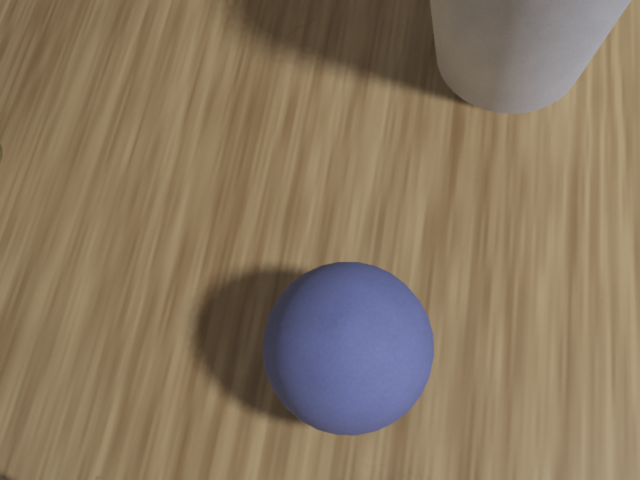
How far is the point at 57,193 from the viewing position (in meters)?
0.30

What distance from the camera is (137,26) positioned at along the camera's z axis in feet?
1.08

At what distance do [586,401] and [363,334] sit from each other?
95 millimetres

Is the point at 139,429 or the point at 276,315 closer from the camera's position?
the point at 276,315

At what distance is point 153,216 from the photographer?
0.29 meters

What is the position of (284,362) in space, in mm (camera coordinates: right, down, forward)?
(-11, 37, 210)

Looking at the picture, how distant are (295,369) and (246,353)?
0.06 metres

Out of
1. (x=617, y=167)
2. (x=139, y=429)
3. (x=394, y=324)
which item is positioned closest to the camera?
(x=394, y=324)

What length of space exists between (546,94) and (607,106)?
3.1 centimetres

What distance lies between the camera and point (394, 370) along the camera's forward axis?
205 mm

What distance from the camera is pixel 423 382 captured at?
217mm

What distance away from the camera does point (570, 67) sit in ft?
0.86

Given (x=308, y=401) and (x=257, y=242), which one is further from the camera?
(x=257, y=242)

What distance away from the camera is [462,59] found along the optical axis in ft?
0.88

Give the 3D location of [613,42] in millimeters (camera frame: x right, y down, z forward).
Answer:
(129, -87, 302)

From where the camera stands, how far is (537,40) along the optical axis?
9.37 inches

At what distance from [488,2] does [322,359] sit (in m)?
0.13

